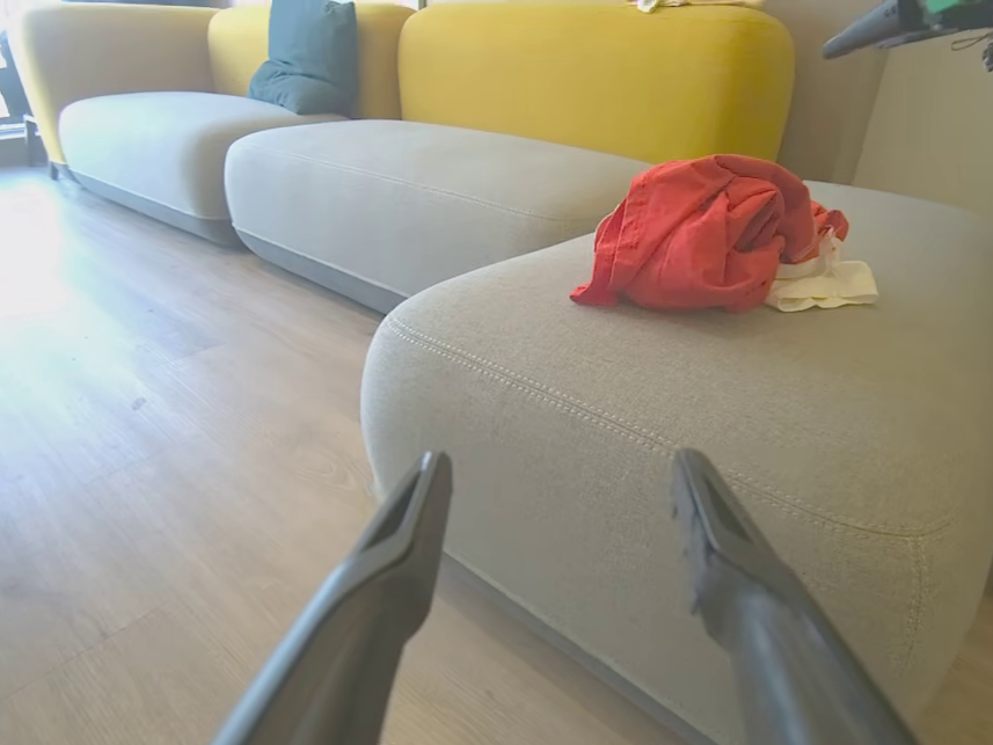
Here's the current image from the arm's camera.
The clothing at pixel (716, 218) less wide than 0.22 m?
yep
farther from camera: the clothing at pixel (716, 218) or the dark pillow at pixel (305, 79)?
the dark pillow
